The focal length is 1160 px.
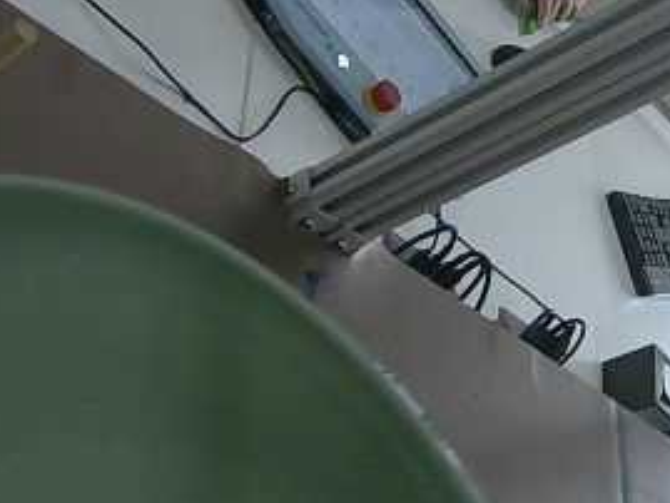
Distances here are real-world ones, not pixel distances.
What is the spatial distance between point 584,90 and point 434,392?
0.28 meters

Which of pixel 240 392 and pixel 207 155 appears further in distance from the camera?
pixel 207 155

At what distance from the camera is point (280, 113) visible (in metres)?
1.02

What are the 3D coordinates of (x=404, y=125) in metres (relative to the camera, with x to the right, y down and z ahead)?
(0.045, -0.080, 0.738)

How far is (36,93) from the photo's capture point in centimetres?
67.9

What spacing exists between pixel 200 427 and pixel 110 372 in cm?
1.9

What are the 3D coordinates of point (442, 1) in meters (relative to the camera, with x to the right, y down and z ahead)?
(0.122, -0.286, 1.314)

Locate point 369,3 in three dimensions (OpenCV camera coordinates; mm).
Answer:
(35, -244, 1139)

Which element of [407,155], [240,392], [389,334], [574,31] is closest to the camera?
[240,392]

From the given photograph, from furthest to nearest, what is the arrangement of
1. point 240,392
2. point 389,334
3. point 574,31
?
point 389,334 → point 574,31 → point 240,392

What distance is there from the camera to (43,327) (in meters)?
0.22

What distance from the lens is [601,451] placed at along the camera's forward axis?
3.310ft

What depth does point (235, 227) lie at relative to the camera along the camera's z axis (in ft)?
2.48

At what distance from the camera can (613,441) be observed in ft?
3.38

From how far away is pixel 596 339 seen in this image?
129.6 centimetres

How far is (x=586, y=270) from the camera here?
1.34 meters

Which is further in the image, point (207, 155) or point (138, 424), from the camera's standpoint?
point (207, 155)

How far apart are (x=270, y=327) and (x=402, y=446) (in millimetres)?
32

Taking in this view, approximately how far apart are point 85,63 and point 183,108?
213mm

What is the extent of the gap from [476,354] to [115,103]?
35.4cm

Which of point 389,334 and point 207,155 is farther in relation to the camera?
point 389,334

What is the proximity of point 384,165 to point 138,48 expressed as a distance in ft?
0.87

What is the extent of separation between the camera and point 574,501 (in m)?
0.94
